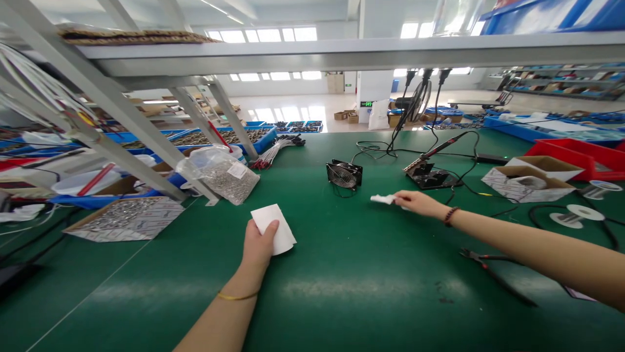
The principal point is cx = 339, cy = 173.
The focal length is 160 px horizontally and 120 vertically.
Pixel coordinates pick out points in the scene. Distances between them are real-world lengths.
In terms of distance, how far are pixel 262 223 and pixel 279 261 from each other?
11.7 centimetres

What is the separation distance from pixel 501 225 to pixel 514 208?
256mm

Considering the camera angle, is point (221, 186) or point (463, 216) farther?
point (221, 186)

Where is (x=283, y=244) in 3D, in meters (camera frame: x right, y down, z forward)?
(-0.123, 0.208, 0.346)

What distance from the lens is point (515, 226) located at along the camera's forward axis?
276mm

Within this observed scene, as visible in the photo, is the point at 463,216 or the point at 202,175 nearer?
the point at 463,216

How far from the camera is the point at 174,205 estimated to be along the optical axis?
474 mm

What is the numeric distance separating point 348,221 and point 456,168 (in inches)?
21.37

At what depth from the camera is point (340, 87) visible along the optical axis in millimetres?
7605

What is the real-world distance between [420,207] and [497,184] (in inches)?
15.05

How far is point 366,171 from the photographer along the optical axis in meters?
0.709

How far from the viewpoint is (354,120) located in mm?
3628

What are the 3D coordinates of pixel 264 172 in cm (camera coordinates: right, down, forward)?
(-31.8, -0.2, 66.7)

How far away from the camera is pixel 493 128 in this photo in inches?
40.28

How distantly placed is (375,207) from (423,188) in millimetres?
190

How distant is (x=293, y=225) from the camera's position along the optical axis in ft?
1.420

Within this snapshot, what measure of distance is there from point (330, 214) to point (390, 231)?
17.3cm

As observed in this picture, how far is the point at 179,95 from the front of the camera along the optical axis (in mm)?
556

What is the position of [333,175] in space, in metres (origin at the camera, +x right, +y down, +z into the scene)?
(-0.023, 0.009, 0.549)

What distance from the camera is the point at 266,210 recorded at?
360mm
